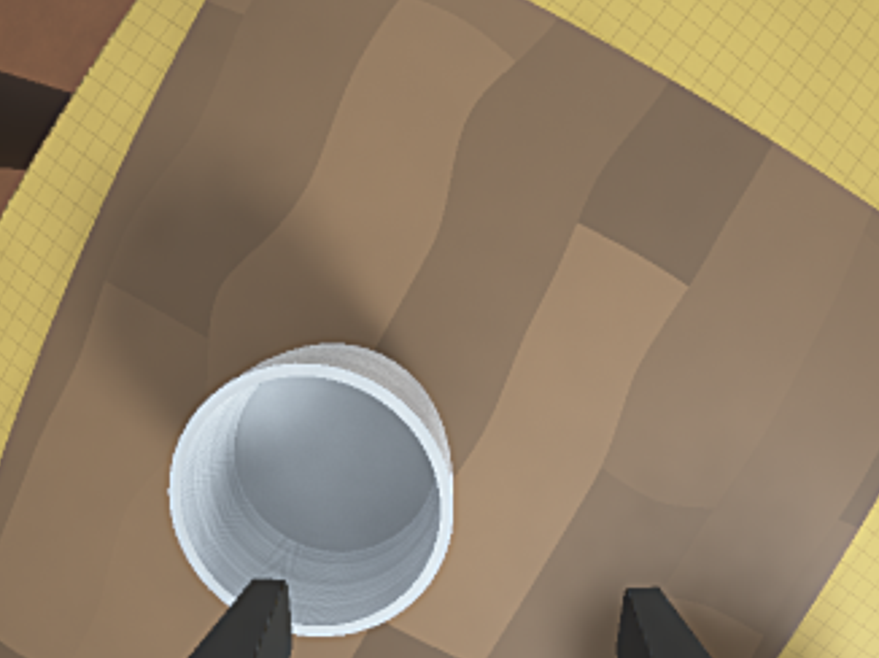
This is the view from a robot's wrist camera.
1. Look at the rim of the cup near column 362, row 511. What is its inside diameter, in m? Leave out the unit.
0.087
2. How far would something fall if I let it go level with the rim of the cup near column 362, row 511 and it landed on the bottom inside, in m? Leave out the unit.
0.062
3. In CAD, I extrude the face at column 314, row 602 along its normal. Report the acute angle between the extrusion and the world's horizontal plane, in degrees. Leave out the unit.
1
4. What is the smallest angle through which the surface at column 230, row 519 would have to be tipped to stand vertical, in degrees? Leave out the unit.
3
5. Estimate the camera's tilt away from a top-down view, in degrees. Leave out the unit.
7
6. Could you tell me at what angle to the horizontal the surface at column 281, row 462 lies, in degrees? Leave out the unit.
0
